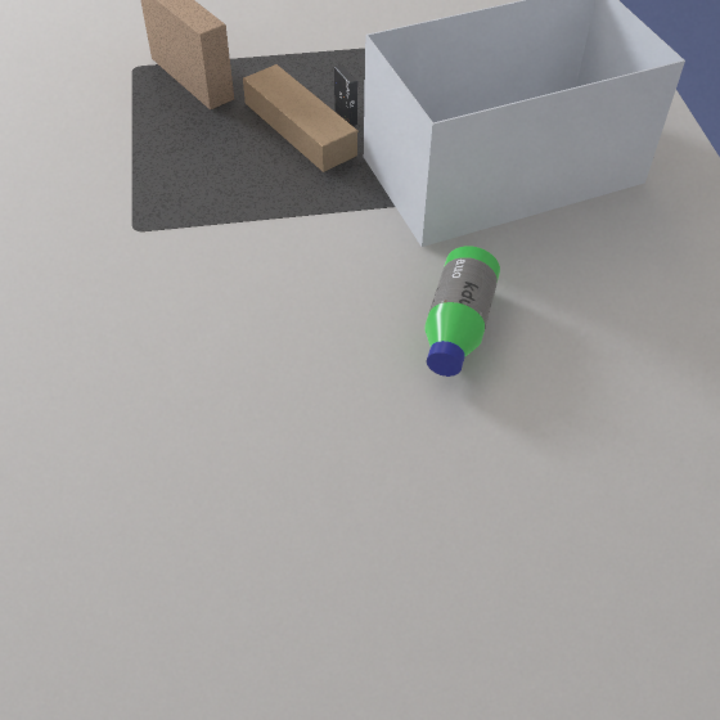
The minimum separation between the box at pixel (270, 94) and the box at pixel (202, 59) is 0.6 inches.
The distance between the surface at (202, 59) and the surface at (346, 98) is 6.2 inches.
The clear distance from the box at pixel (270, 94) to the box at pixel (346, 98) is 0.9 inches.
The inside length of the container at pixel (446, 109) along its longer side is 9.9 inches.
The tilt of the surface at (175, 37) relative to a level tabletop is 90 degrees.
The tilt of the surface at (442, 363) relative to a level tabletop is 90 degrees.
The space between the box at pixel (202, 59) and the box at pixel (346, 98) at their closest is 4.5 inches.
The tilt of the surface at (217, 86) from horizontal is 90 degrees.
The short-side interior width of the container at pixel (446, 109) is 5.6 inches.
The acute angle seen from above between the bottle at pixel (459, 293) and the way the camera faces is 15 degrees.
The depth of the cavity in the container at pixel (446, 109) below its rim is 5.6 inches.
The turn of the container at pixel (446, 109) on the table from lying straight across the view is 22 degrees.
